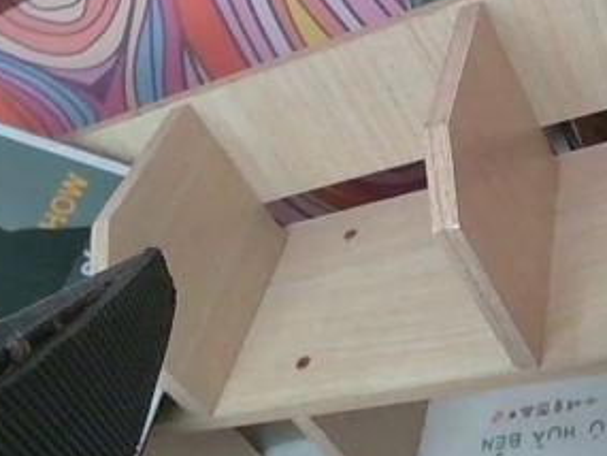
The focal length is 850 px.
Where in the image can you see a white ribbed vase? can't see any white ribbed vase
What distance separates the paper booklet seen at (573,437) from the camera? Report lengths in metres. 0.453
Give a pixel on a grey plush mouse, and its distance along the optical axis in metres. not in the image
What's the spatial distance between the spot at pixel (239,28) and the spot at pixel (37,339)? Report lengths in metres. 0.721
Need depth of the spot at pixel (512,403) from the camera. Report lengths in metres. 0.494
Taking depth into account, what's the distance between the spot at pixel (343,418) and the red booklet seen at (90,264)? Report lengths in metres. red booklet not found
